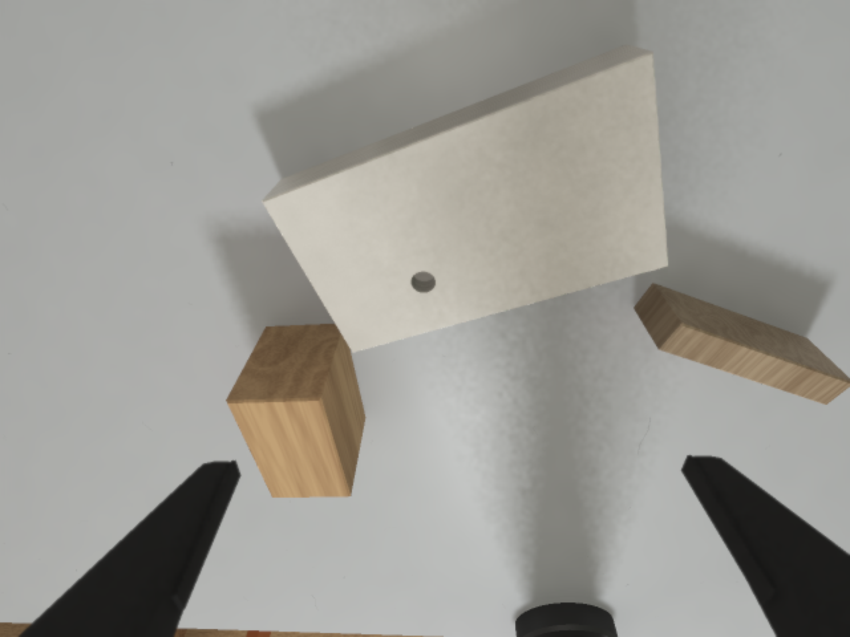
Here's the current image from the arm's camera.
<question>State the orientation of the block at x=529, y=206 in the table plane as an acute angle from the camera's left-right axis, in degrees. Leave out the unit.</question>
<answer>20</answer>
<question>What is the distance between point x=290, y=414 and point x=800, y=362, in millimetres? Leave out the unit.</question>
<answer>215</answer>
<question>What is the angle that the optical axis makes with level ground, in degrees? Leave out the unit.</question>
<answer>54</answer>
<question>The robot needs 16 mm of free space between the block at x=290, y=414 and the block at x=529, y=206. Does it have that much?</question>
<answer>No</answer>
